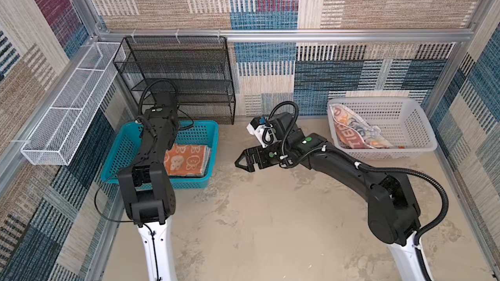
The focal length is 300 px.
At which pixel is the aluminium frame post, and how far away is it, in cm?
(433, 106), 120.3 cm
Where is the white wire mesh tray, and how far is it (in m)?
(83, 91), 0.830 m
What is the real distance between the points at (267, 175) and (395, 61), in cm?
62.0
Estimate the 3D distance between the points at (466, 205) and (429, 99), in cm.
42.9
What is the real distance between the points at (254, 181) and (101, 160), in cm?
51.1
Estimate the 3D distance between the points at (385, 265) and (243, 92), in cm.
77.8
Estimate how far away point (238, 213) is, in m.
0.971
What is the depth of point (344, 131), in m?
1.116
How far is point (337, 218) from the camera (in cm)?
93.9
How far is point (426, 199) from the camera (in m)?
0.987
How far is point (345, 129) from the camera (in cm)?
112.1
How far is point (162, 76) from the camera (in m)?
1.110
